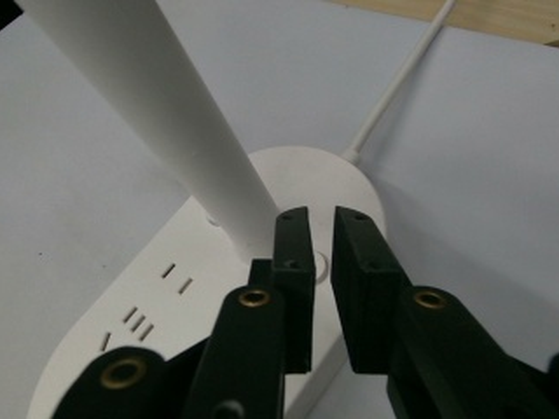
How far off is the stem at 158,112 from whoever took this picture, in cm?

Maybe 8.8 cm.

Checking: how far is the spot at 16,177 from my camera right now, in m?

The depth is 0.295 m.

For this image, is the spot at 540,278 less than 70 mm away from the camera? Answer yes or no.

No

